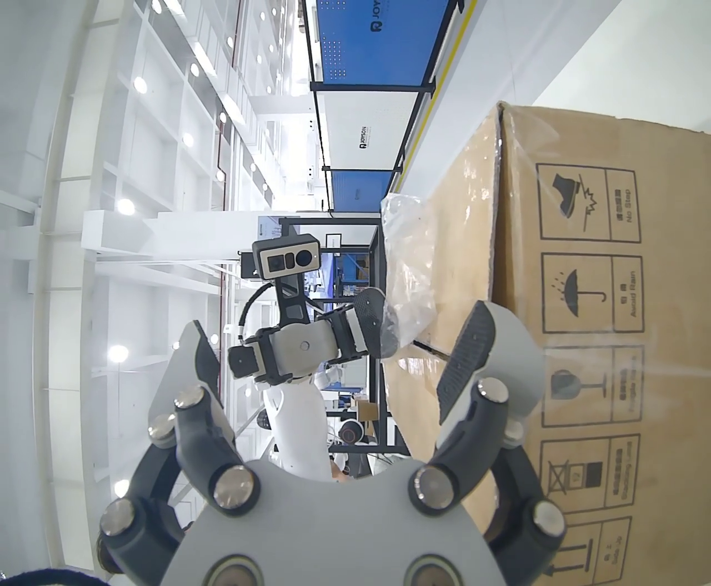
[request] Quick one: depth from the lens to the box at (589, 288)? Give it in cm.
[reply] 10.5 centimeters
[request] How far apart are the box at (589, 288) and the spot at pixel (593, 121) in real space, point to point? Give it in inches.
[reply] 2.9 inches
